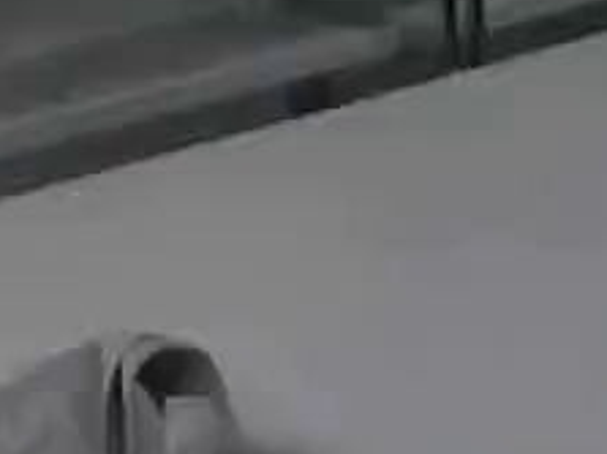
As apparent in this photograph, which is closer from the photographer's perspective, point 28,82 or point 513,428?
point 513,428

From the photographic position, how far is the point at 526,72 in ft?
2.413

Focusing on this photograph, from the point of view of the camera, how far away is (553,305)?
0.368 m

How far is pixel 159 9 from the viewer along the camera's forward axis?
153.1 centimetres

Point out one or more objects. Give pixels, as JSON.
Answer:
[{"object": "grey shirt", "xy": [167, 414]}]

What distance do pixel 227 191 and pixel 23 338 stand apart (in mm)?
190

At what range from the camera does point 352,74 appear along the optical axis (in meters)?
1.492

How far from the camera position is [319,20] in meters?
1.461

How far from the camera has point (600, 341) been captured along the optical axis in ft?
1.106

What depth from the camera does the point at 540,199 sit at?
0.478 meters

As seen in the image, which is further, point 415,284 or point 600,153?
point 600,153

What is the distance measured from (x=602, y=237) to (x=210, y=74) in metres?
0.861

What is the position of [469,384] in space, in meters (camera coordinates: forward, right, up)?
(0.320, 0.058, -0.056)

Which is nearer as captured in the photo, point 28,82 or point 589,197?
point 589,197

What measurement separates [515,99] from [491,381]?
1.253 feet

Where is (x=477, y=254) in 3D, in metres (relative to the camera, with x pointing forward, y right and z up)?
(0.422, 0.078, -0.013)

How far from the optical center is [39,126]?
1.100 m

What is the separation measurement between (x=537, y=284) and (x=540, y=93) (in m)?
0.313
